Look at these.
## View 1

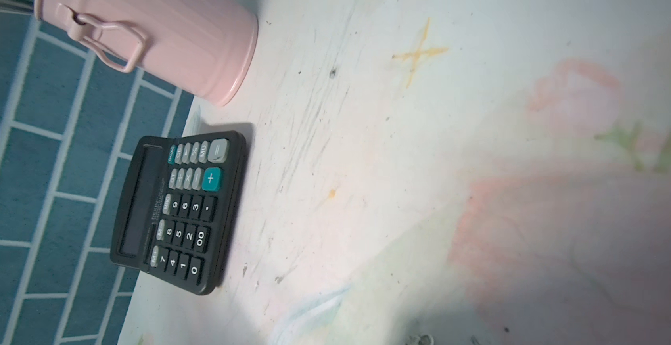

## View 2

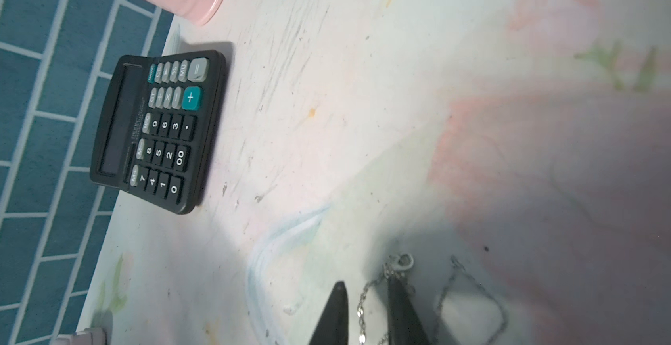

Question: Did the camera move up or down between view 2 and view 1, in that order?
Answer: up

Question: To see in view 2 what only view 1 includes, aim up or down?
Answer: up

